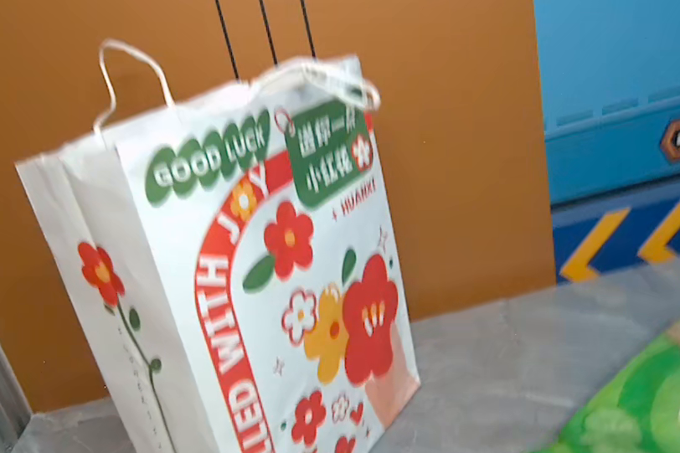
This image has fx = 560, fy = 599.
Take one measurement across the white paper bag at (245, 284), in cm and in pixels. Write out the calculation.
Physical span ≈ 23.0 cm
Opposite edges: (91, 349), (391, 225)
Span in the image = √((391 - 91)² + (349 - 225)²) = 325 px
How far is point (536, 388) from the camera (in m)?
0.464
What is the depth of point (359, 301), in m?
0.410
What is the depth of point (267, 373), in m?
0.339
